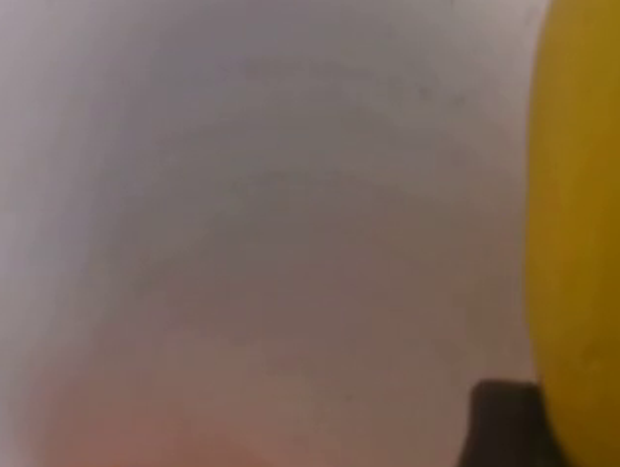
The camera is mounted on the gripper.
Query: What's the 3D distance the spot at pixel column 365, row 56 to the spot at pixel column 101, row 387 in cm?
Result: 5.7
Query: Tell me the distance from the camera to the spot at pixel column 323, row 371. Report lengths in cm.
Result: 16.1
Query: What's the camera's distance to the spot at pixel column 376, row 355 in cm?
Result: 16.0
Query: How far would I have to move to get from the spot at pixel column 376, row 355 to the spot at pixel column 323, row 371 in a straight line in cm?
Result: 0.8
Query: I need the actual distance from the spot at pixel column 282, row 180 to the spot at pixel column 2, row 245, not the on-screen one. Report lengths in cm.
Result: 3.8
